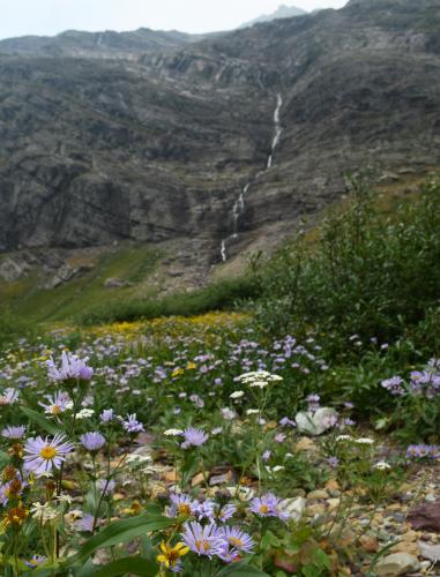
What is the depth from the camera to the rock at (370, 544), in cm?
81.1
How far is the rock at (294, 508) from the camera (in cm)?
89.9
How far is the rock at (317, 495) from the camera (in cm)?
104.9
